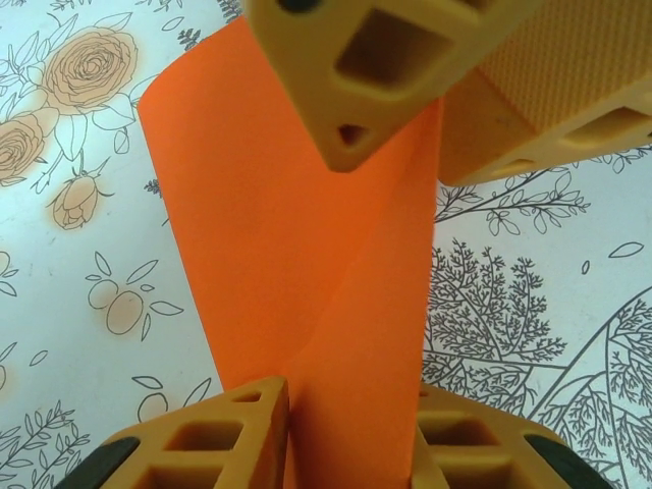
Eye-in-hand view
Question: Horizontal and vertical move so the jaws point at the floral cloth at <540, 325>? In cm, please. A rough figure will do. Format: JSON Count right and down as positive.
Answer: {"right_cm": 5, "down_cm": -1}

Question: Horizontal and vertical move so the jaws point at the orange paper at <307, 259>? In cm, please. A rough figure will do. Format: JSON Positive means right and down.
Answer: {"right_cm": -1, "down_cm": -2}

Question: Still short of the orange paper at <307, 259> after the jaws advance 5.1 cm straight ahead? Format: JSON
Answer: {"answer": false}

